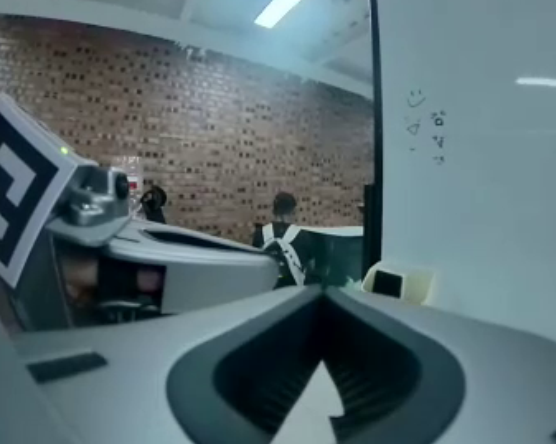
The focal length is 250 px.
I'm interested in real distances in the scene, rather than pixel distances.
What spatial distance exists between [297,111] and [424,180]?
2.594 meters

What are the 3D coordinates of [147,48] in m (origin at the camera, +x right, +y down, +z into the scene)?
(-1.297, -1.504, 1.892)

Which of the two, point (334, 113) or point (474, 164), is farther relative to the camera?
point (334, 113)

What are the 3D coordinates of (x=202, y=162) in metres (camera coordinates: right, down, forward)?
(-0.733, -0.539, 2.336)

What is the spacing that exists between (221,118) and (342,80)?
1.807 m

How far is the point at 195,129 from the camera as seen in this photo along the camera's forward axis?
225.0 centimetres

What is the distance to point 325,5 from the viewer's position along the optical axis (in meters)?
1.856

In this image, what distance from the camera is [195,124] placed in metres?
2.243

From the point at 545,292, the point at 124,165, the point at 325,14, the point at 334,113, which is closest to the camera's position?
the point at 545,292

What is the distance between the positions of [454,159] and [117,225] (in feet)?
1.598

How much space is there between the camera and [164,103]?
2.076 metres

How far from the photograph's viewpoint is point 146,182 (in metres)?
2.136

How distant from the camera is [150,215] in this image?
5.798 ft

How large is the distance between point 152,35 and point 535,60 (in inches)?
108.70

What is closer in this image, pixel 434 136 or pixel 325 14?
pixel 434 136

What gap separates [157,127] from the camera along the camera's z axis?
6.879 ft

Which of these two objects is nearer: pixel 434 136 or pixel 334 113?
pixel 434 136

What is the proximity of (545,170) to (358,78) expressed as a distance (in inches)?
139.05

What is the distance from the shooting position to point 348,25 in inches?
84.40

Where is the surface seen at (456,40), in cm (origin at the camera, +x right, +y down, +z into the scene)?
(34.1, -34.2, 31.8)

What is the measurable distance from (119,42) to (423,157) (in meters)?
2.653

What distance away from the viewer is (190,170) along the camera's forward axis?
2303mm

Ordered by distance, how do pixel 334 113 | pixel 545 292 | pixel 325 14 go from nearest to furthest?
pixel 545 292
pixel 325 14
pixel 334 113
